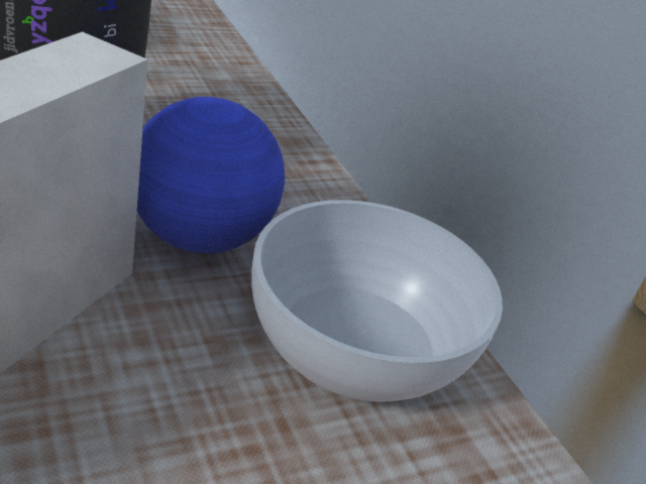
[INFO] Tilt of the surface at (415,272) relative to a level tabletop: 62°
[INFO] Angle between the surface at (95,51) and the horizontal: 0°
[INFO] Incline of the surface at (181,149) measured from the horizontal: 49°
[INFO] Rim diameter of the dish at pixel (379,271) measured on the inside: 91 mm
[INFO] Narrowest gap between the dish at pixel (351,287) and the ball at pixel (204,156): 9 mm
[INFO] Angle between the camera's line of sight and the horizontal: 35°
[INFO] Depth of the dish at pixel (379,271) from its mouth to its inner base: 35 mm
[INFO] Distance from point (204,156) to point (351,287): 88 mm
